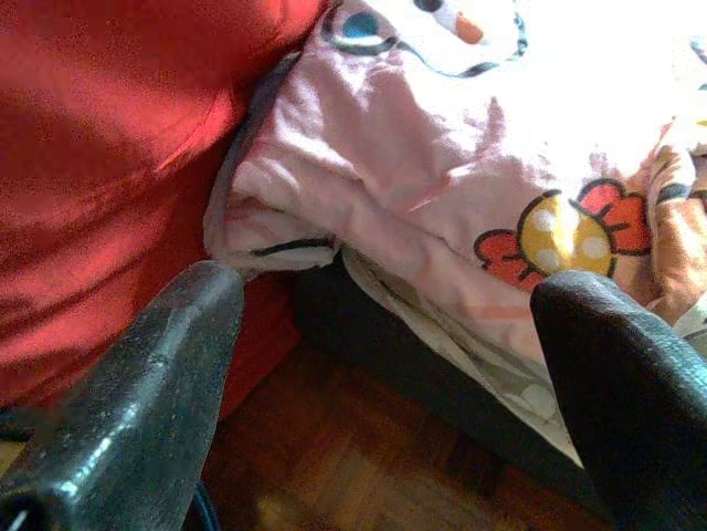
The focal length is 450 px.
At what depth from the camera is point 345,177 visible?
13.01 inches

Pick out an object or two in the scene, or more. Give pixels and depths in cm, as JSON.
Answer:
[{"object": "dark wooden floor", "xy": [365, 464], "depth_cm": 60.2}]

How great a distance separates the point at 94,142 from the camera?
0.21 meters

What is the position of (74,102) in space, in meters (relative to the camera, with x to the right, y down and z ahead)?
(-0.119, -0.069, 0.184)

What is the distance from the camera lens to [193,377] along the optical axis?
2.86 inches

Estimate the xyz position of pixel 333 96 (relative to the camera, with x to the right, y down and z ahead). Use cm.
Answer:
(-1.8, -12.5, 32.8)

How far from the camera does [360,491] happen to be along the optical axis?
1.918 ft

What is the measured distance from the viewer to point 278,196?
0.34 m

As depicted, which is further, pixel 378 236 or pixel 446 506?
pixel 446 506

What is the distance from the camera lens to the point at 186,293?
0.266 feet

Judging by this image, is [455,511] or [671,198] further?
[455,511]

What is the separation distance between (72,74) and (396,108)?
202 millimetres

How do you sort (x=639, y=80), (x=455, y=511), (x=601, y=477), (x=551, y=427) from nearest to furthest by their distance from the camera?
(x=601, y=477) < (x=639, y=80) < (x=551, y=427) < (x=455, y=511)

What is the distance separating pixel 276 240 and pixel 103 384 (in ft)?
1.12

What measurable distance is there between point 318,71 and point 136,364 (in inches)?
12.28

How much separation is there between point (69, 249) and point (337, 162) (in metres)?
0.18

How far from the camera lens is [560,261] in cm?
28.4

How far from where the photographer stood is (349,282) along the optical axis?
452mm
